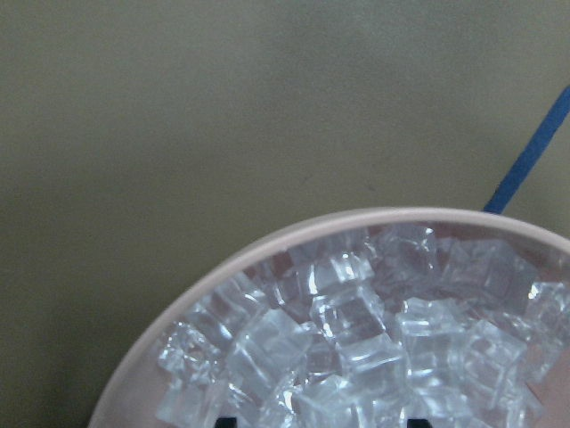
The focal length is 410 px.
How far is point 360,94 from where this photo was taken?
0.654 ft

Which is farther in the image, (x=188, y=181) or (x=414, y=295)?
(x=188, y=181)

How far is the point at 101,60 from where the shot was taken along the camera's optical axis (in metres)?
0.188

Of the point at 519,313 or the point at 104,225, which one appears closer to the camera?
the point at 519,313

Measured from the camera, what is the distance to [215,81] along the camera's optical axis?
0.193 metres

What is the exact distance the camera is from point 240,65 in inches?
7.58

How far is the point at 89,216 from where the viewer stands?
0.202 m

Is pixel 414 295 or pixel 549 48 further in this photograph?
pixel 549 48

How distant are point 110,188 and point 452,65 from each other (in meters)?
0.176

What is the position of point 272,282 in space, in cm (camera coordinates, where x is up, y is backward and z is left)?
(-2.9, -17.3, 0.6)

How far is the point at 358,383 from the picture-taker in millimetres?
171

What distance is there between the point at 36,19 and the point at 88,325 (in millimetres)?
148

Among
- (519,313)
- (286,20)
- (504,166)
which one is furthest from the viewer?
(504,166)

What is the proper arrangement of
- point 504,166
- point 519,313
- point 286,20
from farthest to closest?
point 504,166 → point 286,20 → point 519,313

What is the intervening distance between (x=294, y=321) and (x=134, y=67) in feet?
0.444

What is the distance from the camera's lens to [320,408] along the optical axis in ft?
0.552

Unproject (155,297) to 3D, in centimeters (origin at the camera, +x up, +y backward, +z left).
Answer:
(-4.4, -21.3, 6.8)

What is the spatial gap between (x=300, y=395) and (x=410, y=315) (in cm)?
5.6

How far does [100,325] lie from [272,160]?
0.124 metres

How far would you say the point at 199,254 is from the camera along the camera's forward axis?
0.210m

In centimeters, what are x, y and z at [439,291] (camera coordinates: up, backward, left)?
(-3.3, -17.3, -6.4)

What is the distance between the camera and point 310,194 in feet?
0.682

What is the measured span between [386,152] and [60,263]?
6.79 inches
